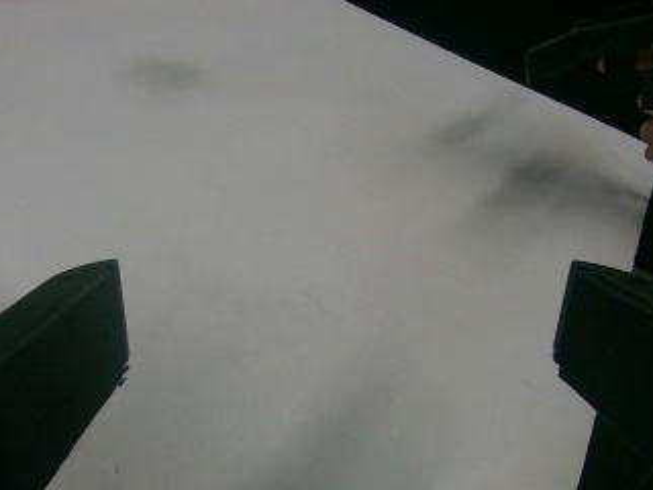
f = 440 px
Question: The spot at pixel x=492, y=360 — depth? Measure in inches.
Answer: That's 8.5 in.

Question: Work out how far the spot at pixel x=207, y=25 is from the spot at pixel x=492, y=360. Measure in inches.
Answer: My estimate is 15.3 in.

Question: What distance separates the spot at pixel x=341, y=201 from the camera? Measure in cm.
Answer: Its depth is about 27.5 cm.

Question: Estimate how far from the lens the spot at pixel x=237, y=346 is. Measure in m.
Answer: 0.180 m.

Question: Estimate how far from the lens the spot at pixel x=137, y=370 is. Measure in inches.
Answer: That's 6.3 in.

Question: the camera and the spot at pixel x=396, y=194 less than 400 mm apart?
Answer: Yes.

